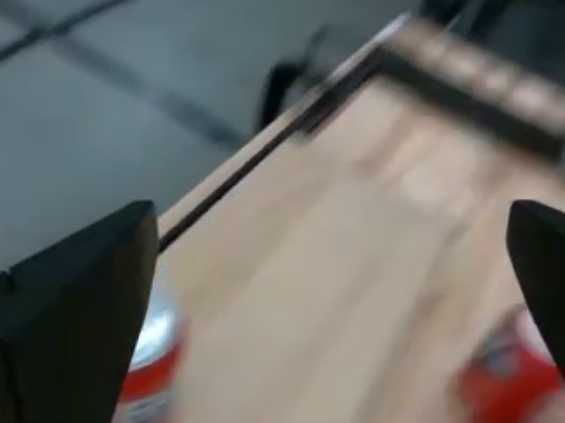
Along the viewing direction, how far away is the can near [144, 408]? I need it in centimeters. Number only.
32.3
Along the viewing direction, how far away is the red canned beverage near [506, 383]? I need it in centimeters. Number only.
39.7
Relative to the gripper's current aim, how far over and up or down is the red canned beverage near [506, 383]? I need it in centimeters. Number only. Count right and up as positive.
14.9, -25.1
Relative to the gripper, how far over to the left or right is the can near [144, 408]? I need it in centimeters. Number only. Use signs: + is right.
-9.0
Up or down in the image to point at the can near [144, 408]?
down
